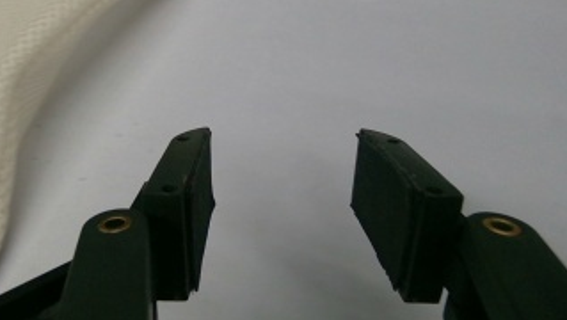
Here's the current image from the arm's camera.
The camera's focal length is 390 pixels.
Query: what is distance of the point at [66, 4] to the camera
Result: From the viewpoint of this photo, the point at [66, 4] is 222 mm away.
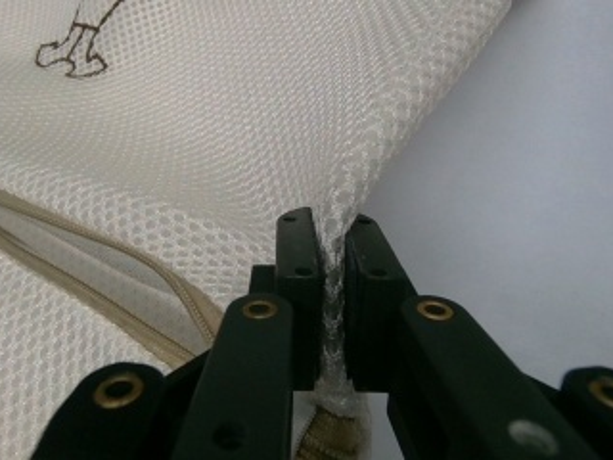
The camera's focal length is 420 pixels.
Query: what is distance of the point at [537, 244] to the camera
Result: From the viewpoint of this photo, the point at [537, 244] is 142 mm away.
